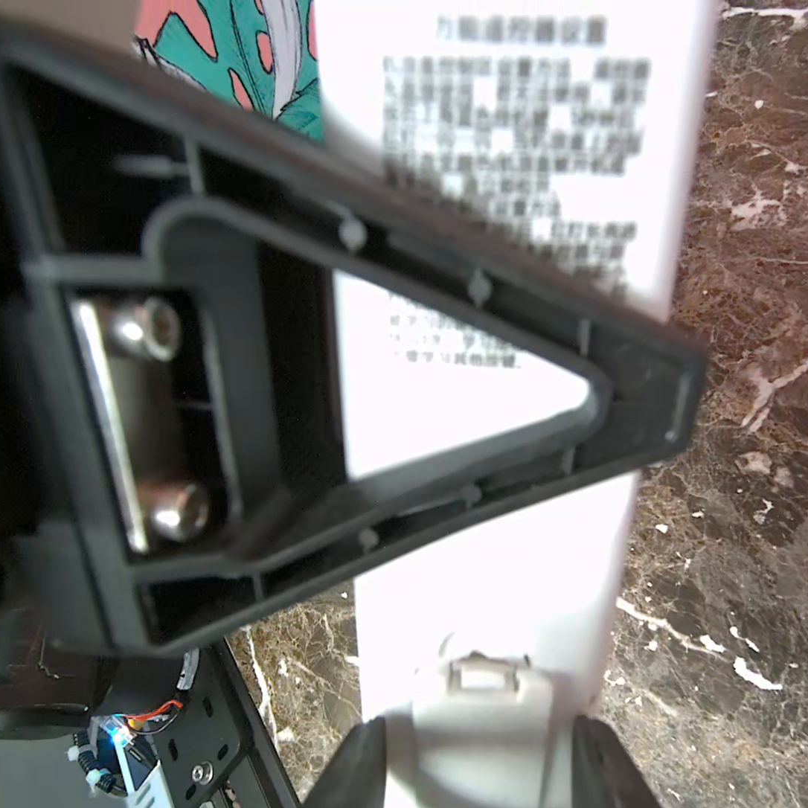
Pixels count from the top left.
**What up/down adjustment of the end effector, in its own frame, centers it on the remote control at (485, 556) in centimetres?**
up by 4

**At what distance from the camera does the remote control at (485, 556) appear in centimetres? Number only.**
8

